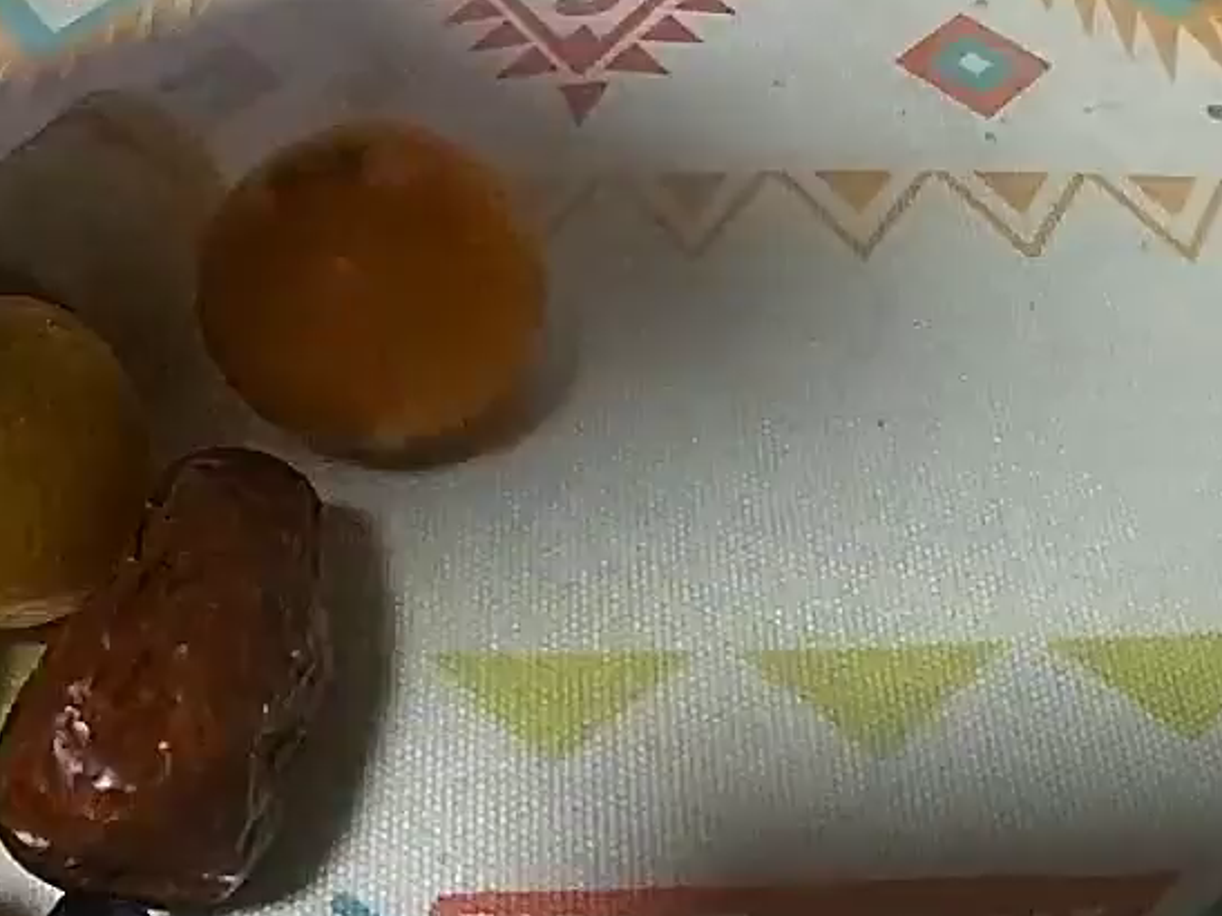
### Verify: width of the orange @ (371,266) > 2 cm?
Yes

### How much distance separates the camera from the orange @ (371,266)? Round it.
I'd estimate 12 cm.

